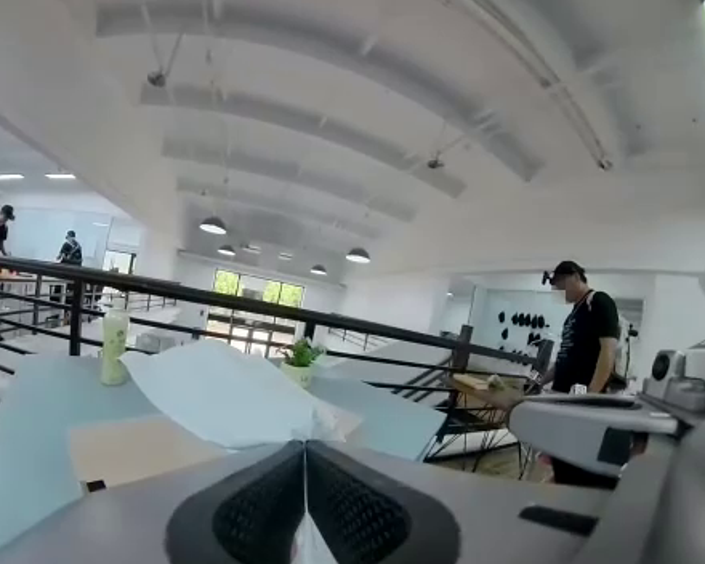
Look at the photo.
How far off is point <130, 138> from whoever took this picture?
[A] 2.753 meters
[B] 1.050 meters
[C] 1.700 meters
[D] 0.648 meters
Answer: A
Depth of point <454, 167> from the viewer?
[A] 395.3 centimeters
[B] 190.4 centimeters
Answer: A
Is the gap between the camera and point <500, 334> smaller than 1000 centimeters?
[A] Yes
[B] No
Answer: A
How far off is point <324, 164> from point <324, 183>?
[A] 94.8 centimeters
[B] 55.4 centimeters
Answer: B
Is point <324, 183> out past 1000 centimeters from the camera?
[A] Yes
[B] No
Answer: B
